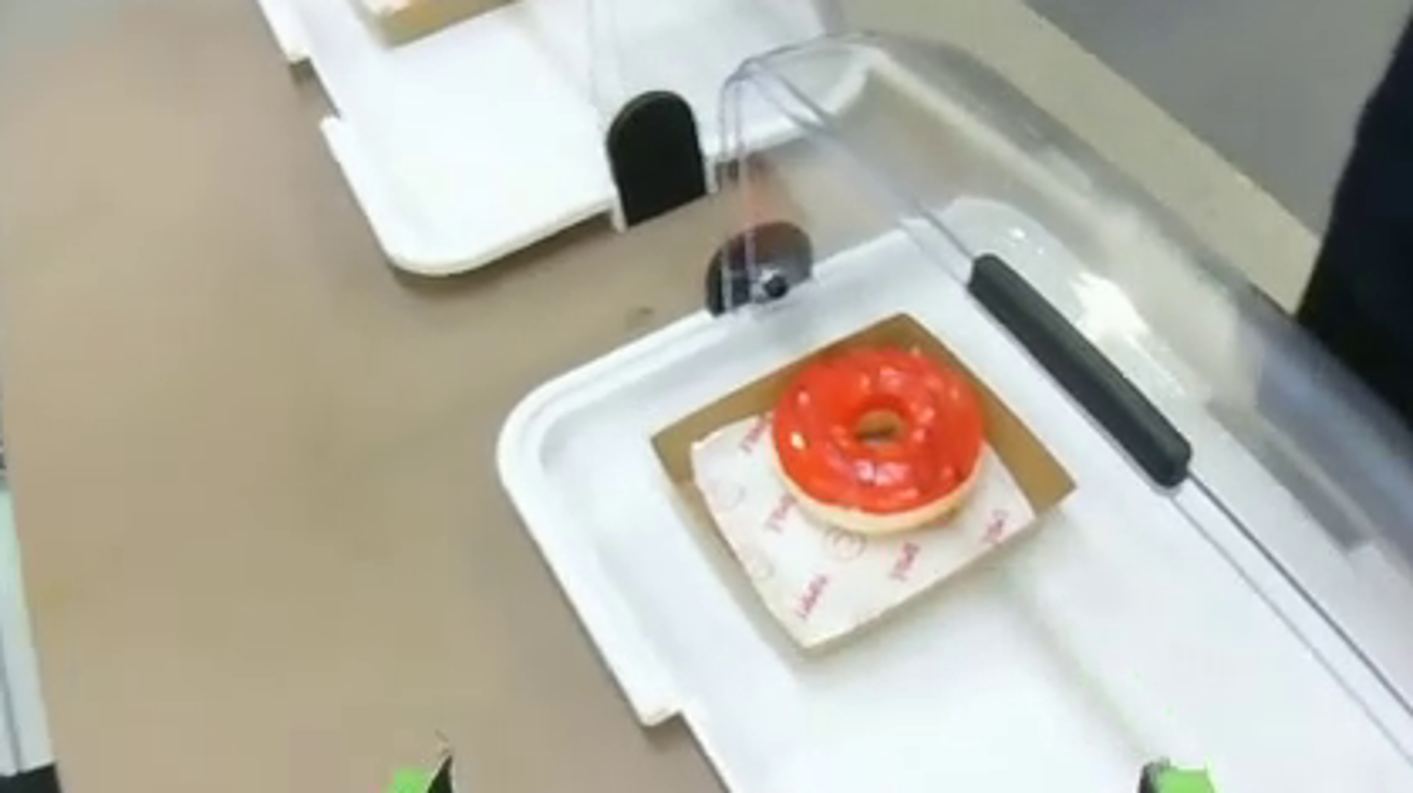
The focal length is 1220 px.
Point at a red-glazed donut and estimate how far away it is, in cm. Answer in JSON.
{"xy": [875, 423], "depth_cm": 53.8}
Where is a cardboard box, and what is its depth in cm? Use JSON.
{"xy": [402, 18], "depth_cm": 78.0}
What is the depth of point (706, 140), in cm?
68.9
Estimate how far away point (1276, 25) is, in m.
2.313
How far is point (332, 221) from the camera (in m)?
0.694
